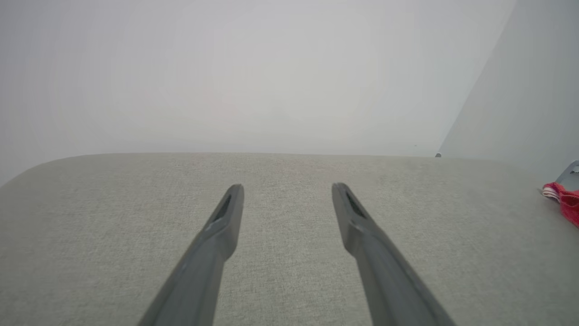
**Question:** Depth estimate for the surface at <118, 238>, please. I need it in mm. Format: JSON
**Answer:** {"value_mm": 227}

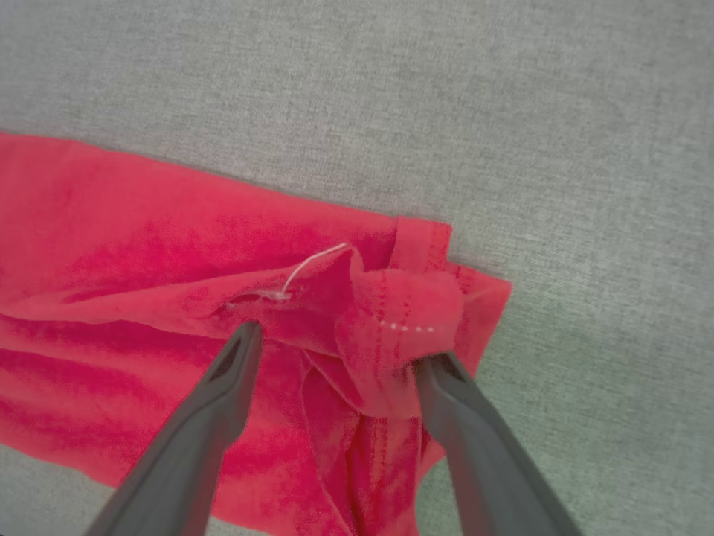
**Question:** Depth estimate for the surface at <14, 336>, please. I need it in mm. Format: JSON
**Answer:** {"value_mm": 148}

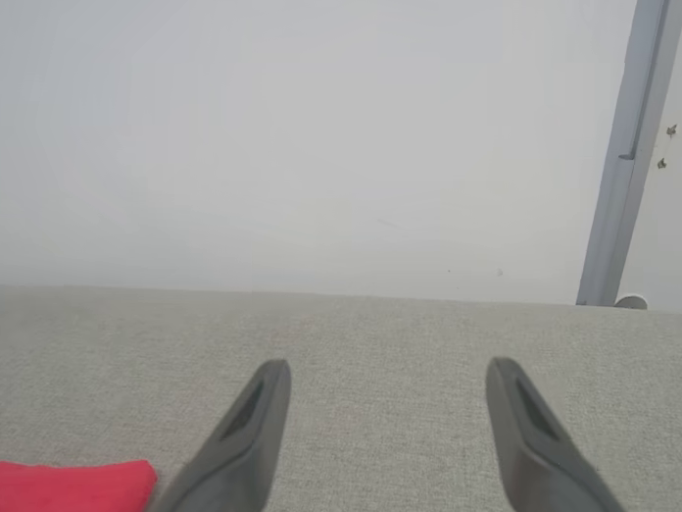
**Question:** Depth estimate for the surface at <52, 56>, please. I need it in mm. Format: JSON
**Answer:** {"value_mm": 607}

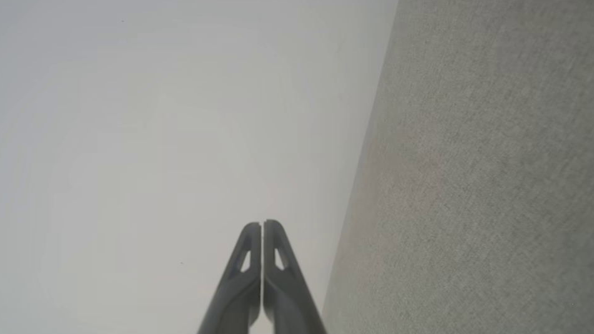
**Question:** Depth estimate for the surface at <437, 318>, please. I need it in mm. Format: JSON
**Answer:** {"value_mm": 233}

